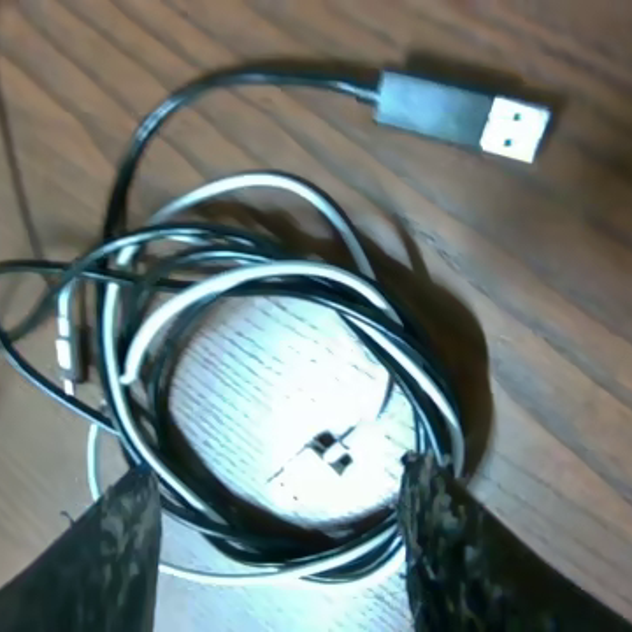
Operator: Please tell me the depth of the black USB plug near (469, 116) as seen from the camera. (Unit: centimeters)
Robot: The black USB plug near (469, 116) sits 13.4 cm from the camera.
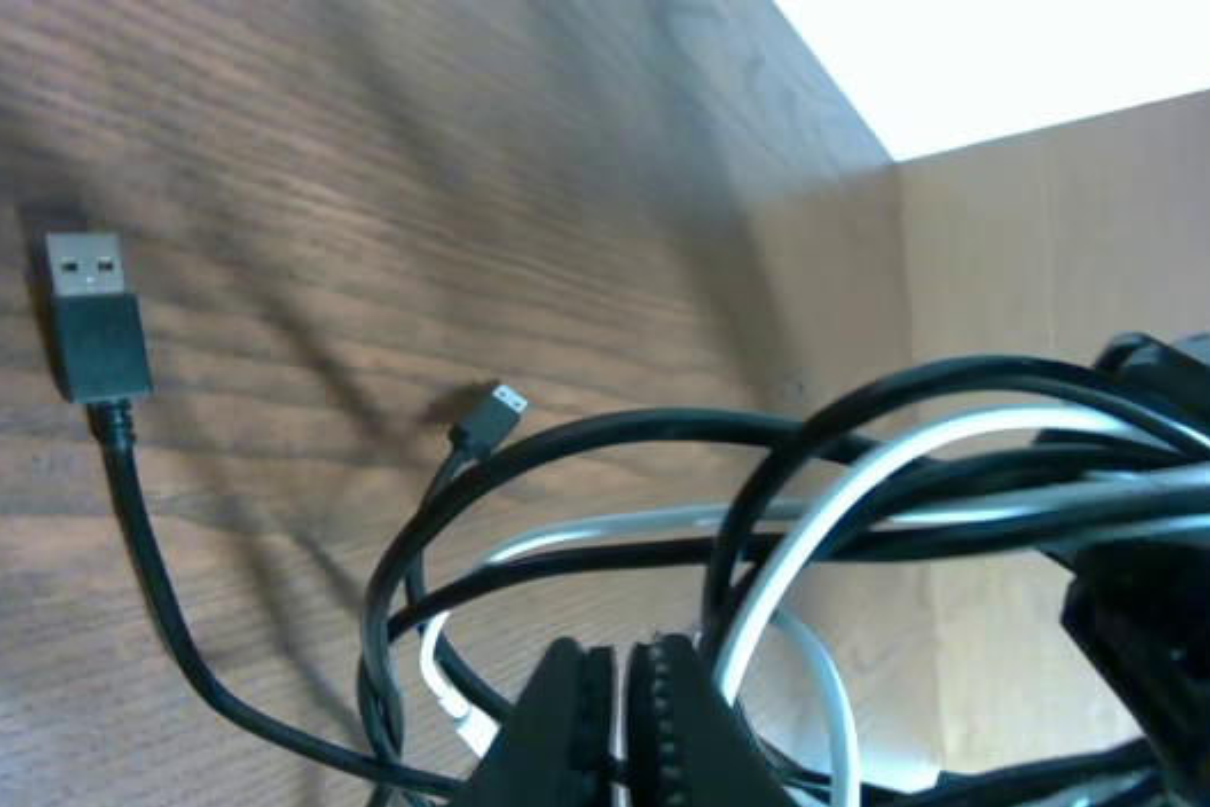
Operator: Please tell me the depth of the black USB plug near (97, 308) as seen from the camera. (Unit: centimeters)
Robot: The black USB plug near (97, 308) sits 14.9 cm from the camera.
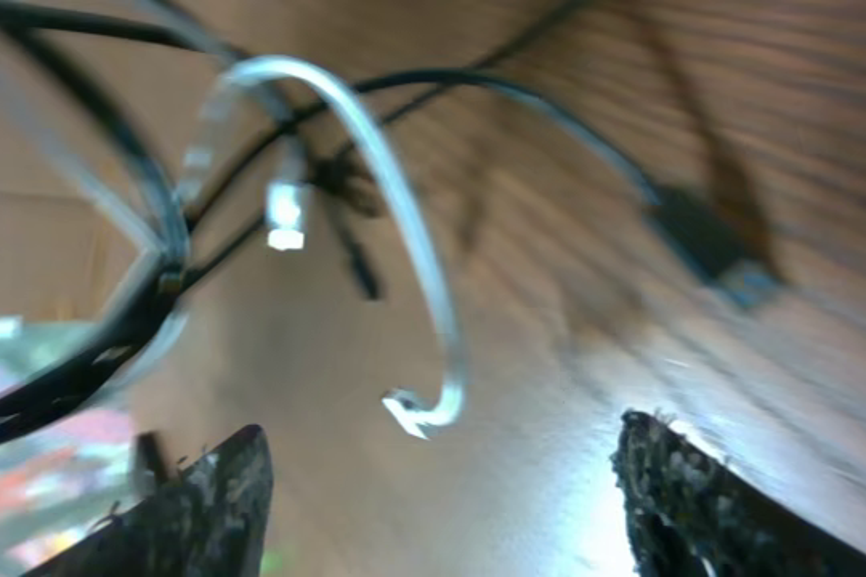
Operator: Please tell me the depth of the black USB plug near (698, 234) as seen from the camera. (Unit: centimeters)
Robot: The black USB plug near (698, 234) sits 15.0 cm from the camera.
